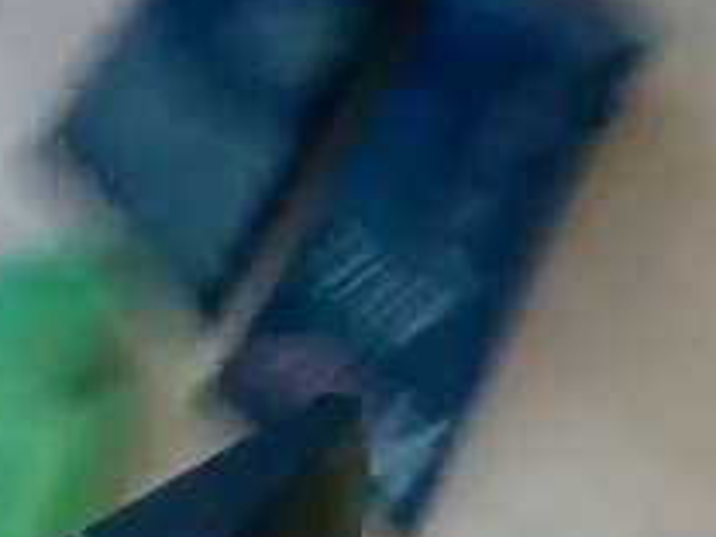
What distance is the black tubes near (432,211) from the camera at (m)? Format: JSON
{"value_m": 0.150}
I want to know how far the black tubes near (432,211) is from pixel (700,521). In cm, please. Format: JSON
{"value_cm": 6.7}
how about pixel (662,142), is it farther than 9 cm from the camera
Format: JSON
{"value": true}
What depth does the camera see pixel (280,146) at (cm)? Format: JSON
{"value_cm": 16.4}
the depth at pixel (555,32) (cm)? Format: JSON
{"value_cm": 13.7}
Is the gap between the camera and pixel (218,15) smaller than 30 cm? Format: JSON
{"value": true}
